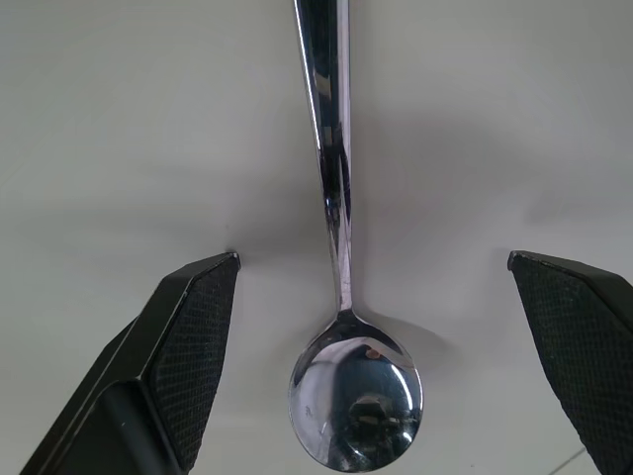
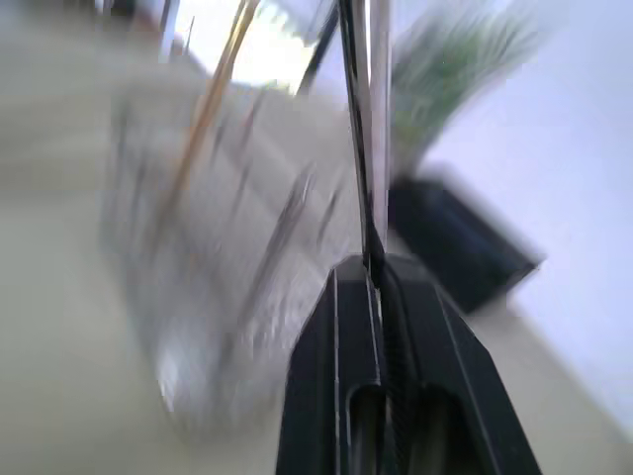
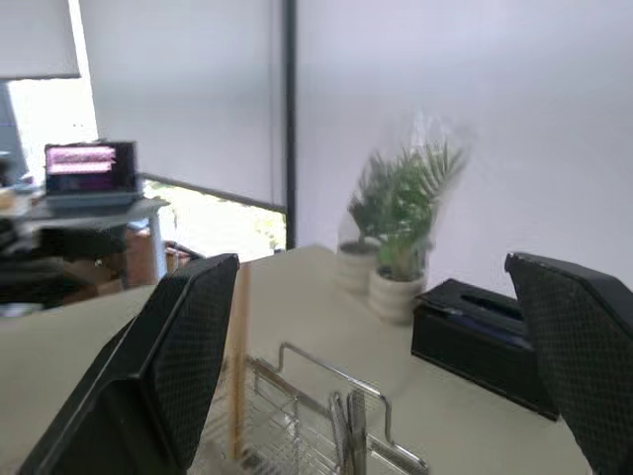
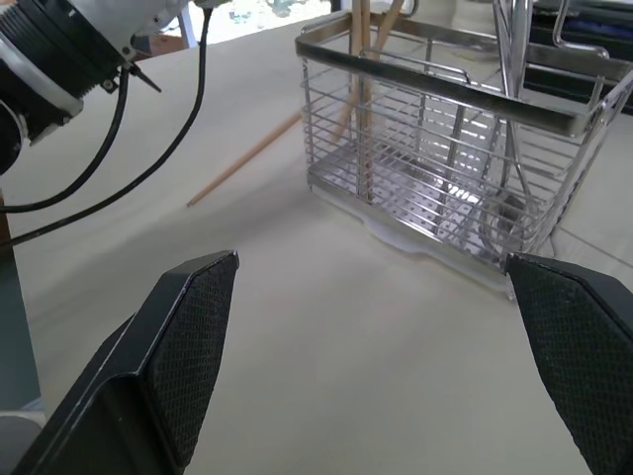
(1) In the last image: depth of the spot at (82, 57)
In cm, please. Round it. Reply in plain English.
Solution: The range from the camera to the spot at (82, 57) is 24 centimetres.
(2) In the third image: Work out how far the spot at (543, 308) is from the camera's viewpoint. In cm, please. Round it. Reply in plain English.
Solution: The z-distance from the camera to the spot at (543, 308) is 9 centimetres.
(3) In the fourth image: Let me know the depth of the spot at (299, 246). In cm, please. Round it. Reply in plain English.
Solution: The z-distance from the camera to the spot at (299, 246) is 32 centimetres.
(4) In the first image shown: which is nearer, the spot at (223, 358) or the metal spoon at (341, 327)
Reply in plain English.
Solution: In the depth comparison of the spot at (223, 358) and the metal spoon at (341, 327), the closer one is the spot at (223, 358).
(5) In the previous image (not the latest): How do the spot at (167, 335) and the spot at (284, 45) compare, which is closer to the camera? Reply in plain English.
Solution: Checking the spot at (167, 335) against the spot at (284, 45), the one with less depth is the spot at (167, 335).
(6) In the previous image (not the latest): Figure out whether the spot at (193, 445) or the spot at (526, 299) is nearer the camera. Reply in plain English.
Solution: Measured from the camera, the closer of the spot at (526, 299) and the spot at (193, 445) is the spot at (193, 445).
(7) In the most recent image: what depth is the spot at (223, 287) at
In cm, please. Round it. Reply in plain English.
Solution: Along the camera's viewing axis, the spot at (223, 287) is 9 centimetres out.
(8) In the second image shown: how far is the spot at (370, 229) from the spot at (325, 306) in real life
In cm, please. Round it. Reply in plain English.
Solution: distance from the spot at (325, 306) to the spot at (370, 229) is roughly 2 centimetres
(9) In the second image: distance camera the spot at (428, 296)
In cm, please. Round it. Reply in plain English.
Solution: The spot at (428, 296) lies at roughly 7 centimetres from the camera.
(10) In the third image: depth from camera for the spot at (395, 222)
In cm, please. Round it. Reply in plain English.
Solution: Looking through the camera, the spot at (395, 222) is about 62 centimetres away.
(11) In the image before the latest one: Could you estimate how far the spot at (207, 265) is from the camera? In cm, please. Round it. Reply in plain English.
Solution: The depth of the spot at (207, 265) is 9 centimetres.
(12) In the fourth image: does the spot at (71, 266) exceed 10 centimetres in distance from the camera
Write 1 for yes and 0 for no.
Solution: 1
